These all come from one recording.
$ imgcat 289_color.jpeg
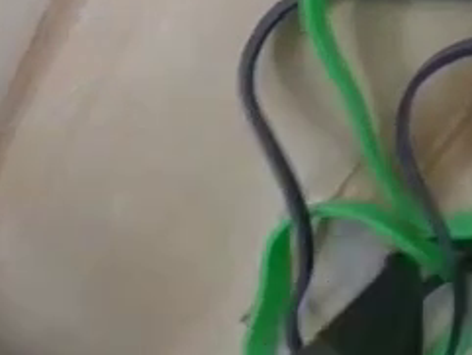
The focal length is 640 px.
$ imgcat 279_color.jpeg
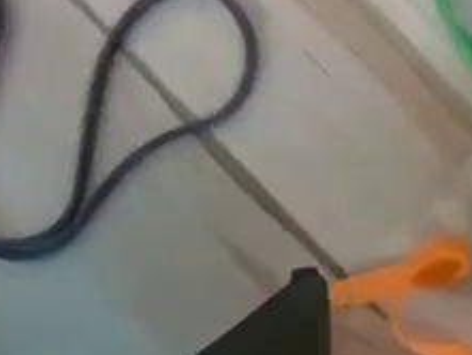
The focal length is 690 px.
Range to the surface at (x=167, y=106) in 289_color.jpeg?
Roughly 117 mm from the viewpoint.
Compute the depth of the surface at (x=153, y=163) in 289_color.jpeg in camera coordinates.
Estimated at 122 mm.
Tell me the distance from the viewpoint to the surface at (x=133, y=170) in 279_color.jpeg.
I'd estimate 157 mm.
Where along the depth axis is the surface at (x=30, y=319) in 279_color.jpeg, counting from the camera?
I'd estimate 167 mm.
